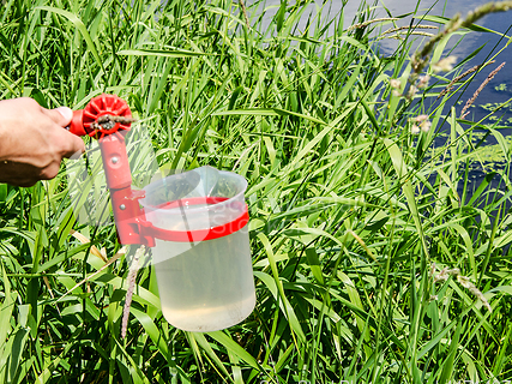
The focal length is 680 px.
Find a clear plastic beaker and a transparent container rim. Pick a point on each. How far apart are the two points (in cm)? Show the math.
Clear plastic beaker: at (202, 249), depth ≈ 68.1 cm
Transparent container rim: at (198, 209), depth ≈ 66.2 cm
Difference in the image plane ≈ 4.0 cm
Depth difference = 68.1 − 66.2 = 1.9 cm
Distance = √(difference in the image plane² + depth difference²) = √(4.0² + 1.9²) = 4.4 cm
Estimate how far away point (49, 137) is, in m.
0.647
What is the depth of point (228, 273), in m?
0.698
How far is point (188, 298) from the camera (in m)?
0.697
